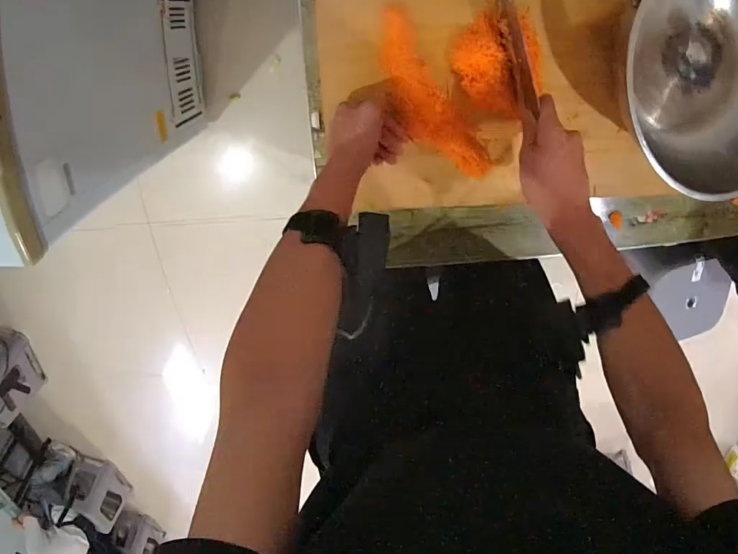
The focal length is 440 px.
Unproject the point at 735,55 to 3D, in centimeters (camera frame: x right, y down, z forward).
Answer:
(52.2, -30.0, 40.6)

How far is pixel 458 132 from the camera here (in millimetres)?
528

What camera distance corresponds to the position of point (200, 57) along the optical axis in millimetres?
1155

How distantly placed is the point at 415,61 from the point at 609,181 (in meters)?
0.338

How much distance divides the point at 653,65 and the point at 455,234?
1.271 ft

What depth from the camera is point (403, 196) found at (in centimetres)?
59.6

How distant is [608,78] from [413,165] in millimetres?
298

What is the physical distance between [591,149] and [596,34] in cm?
16.8

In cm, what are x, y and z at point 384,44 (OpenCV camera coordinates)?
(1.4, -28.6, 49.4)

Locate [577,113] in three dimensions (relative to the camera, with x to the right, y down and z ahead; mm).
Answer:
(280, -216, 515)

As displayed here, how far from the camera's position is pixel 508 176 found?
1.928 ft

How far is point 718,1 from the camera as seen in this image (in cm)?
37.0

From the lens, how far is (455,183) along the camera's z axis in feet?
1.921

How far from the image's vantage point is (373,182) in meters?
0.591

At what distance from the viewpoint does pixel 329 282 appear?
1.225 feet

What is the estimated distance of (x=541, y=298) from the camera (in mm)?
682
